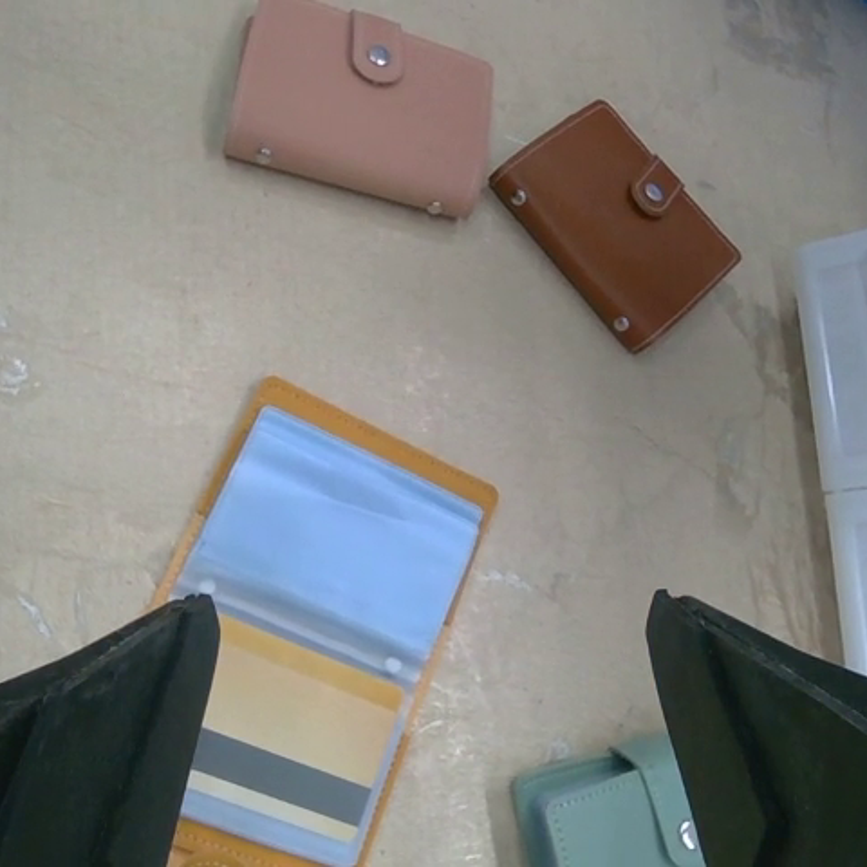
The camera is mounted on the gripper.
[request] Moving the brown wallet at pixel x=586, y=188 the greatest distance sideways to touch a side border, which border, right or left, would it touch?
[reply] Left
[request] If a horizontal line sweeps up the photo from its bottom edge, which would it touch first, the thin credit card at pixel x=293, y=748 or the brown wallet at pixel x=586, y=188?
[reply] The thin credit card
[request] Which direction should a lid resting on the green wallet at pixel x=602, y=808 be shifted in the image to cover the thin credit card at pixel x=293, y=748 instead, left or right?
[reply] Left
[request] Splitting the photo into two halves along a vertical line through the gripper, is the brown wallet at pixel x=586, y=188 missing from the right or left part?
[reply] Left
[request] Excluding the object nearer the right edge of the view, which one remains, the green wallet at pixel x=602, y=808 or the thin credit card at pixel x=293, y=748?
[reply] The thin credit card
